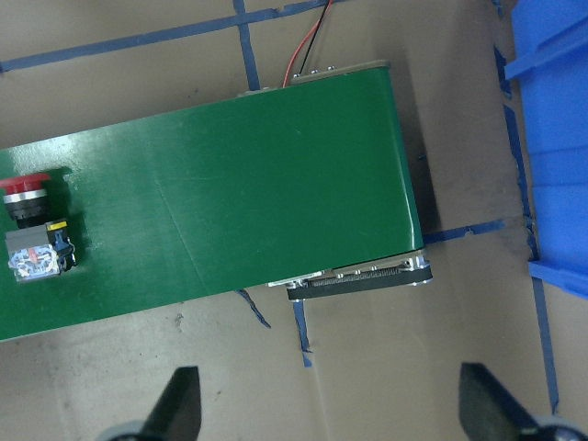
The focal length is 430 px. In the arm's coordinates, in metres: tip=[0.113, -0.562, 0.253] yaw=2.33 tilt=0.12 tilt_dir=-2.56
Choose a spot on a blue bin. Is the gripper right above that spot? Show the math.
Blue bin: pixel (549, 66)
Going straight down, the gripper lands at: (305, 287)
Gap right in the image ≈ 0.208 m
Gap up in the image ≈ 0.184 m
Image right, in the arm's axes = (cos(yaw), sin(yaw)) = (cos(2.33), sin(2.33)) = (-0.688, 0.725)
Image up, in the arm's axes = (-sin(yaw), cos(yaw)) = (-0.725, -0.688)
Move = gap right × image right + gap up × image up = 0.208 × (-0.688, 0.725) + 0.184 × (-0.725, -0.688) = (-0.277, 0.024) m
Goal = tip + move = (0.113, -0.562) + (-0.277, 0.024) = (-0.164, -0.538) m
Length of the move = √((-0.277)² + 0.024²) = 0.278 m
Lined up (within 0.02 m)? 0.278 ≥ 0.02, so no
